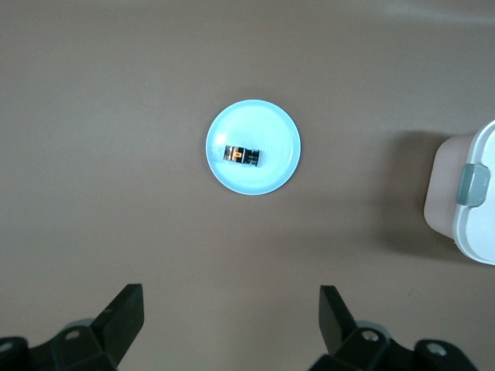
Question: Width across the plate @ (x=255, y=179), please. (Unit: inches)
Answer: Best guess: 7.4 in.

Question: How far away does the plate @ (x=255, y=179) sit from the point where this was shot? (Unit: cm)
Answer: It's about 60.8 cm away.

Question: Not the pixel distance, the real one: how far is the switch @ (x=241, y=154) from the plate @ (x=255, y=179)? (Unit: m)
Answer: Close to 0.067 m.

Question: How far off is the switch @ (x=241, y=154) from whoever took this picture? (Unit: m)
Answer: 0.568 m or so.

